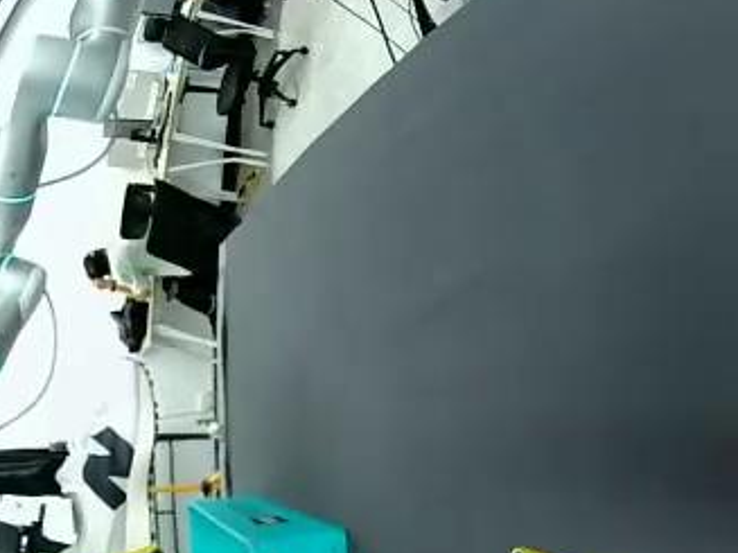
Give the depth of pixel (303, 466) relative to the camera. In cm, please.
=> 77.4 cm
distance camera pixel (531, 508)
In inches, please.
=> 15.4 in
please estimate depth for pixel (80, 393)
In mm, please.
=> 2840 mm
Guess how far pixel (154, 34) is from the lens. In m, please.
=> 2.914 m
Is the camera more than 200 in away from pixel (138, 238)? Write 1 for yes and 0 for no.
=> 0
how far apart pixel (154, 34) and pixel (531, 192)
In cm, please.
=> 343.7 cm
